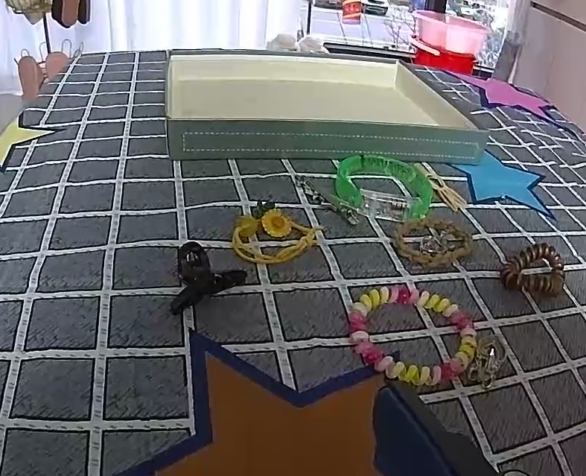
Q1. Seen from the camera, which is farther off, the surface at (x=212, y=392) or the surface at (x=368, y=117)?
A1. The surface at (x=368, y=117).

Q2. What distance is there between the surface at (x=368, y=117) and the surface at (x=212, y=392) in centimeters? A rough figure will do. Spell it out.
A2. Thirty-five centimetres.

Q3. Please report the distance between the lens and the surface at (x=361, y=15). [centimeters] A rough figure will do. Spell it out.
A3. Two hundred ten centimetres.

Q4. Estimate the camera's range to the surface at (x=207, y=173). [centimeters] A rough figure will do. Spell it out.
A4. Thirty-three centimetres.

